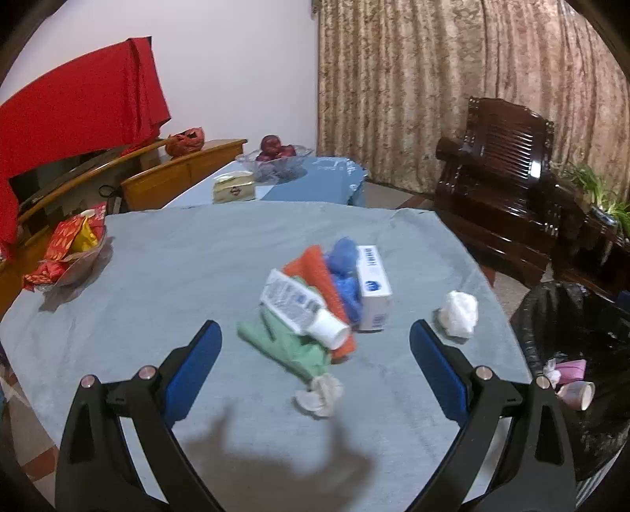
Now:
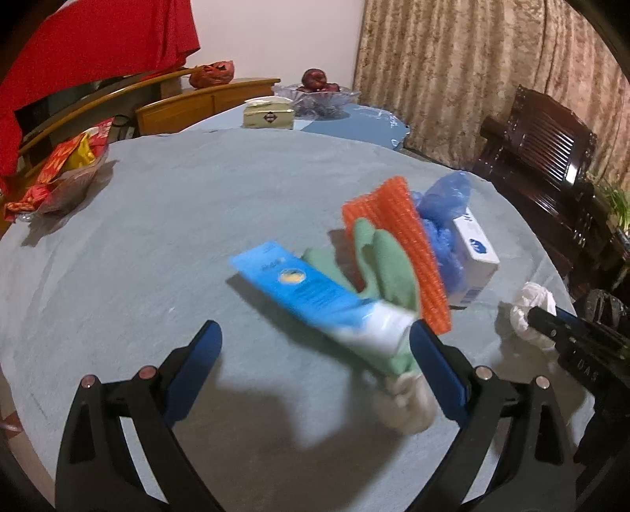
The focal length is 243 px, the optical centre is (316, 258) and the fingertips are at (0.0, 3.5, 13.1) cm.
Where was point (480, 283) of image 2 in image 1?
[382, 311]
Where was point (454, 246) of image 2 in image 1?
[357, 289]
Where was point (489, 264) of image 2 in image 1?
[379, 297]
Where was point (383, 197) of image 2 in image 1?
[304, 262]
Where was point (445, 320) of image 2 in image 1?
[348, 344]
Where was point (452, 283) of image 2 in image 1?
[356, 316]
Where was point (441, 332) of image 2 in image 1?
[346, 353]
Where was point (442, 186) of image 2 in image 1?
[336, 249]
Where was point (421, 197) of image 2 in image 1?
[329, 257]
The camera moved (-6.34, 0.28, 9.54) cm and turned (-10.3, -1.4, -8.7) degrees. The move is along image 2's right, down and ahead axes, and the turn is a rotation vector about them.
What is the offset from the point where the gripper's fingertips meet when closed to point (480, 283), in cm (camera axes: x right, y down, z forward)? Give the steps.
Same point in image 1: (382, 311)
Lens distortion: too large to triangulate
Depth ~ 16.6 cm
Right of the camera ~ 13.5 cm
Down from the camera ~ 2.0 cm
From the fingertips = (right, down, depth) - fingertips = (13.5, 2.0, 16.6) - (0.0, 3.5, 13.1) = (13.5, -1.5, 3.5) cm
Would the fingertips close on that exact spot? no
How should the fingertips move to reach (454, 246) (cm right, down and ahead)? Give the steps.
Same point in image 1: (357, 289)
Lens distortion: too large to triangulate
Depth ~ 17.3 cm
Right of the camera ~ 11.2 cm
Down from the camera ~ -1.0 cm
From the fingertips = (right, down, depth) - fingertips = (11.2, -1.0, 17.3) - (0.0, 3.5, 13.1) = (11.2, -4.5, 4.2) cm
Would the fingertips close on that exact spot? no
